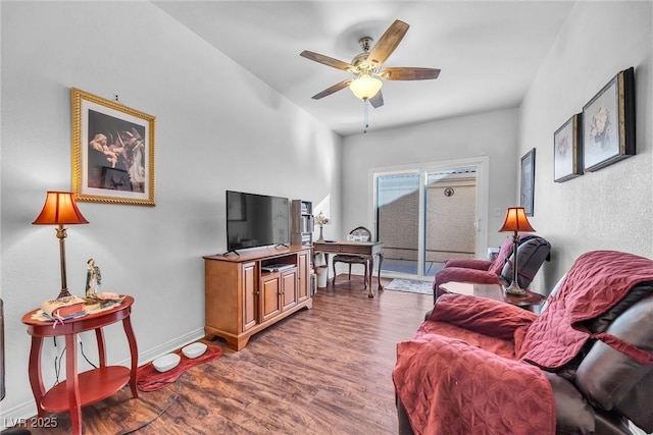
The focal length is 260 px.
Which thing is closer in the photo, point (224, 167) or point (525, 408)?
point (525, 408)

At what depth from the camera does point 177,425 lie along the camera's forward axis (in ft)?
4.78

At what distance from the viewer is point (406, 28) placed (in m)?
1.73

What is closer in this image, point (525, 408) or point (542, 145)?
point (525, 408)

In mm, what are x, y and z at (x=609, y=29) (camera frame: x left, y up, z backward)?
(-1677, 1118, -1553)

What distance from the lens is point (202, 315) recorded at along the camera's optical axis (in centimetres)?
250

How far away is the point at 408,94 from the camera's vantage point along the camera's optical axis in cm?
349

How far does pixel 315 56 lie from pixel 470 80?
2168 mm

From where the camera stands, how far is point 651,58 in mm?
1202

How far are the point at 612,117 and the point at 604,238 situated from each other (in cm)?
69

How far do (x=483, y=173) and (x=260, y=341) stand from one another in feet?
13.1

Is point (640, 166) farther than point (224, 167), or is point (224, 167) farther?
point (224, 167)

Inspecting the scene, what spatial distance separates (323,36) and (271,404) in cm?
290

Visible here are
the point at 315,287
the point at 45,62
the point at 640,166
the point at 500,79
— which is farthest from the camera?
the point at 315,287

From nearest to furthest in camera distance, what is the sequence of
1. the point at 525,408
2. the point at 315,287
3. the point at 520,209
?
the point at 525,408
the point at 520,209
the point at 315,287

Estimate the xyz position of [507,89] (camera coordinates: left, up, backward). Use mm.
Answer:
(-2322, 1648, -3361)

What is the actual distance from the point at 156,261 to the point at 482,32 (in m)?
3.40

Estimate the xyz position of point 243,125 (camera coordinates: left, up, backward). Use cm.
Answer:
(94, 104, -296)

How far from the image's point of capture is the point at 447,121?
441 centimetres

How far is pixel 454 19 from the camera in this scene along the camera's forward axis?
217 cm

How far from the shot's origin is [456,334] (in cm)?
147

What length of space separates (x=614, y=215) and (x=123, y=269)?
3.15 metres

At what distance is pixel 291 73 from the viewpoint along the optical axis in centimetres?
302
